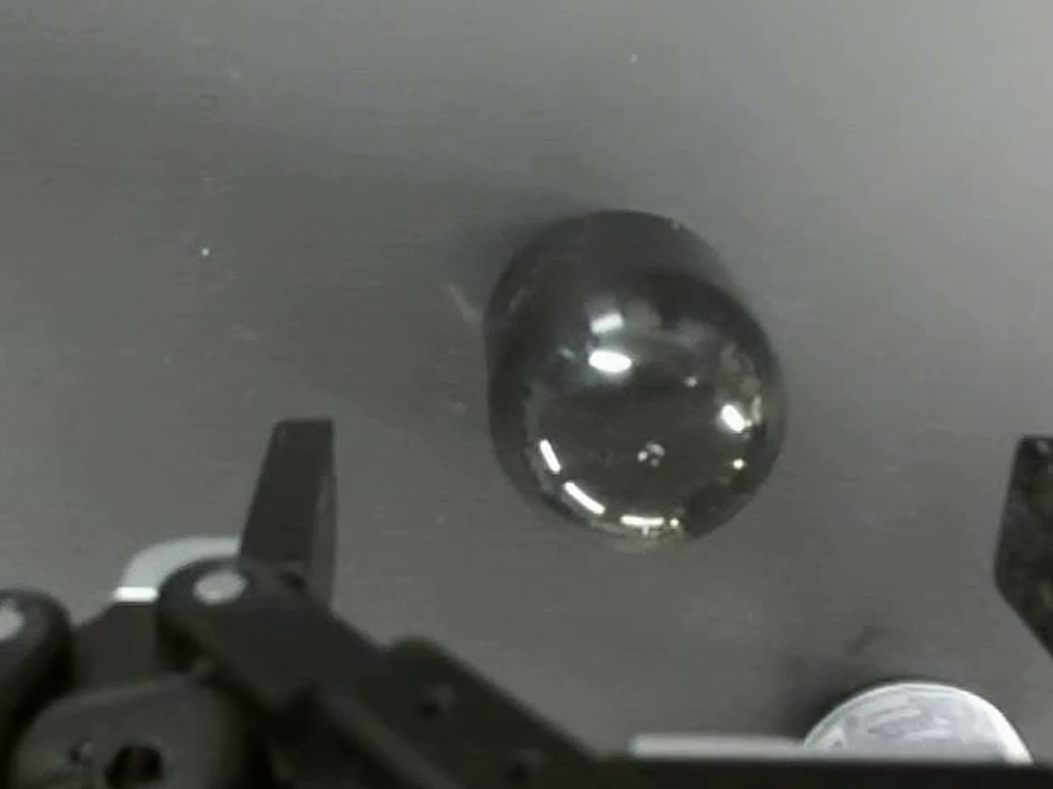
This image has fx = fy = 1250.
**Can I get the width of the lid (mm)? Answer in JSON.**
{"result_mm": 51}

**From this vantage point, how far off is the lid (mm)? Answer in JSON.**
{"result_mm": 209}

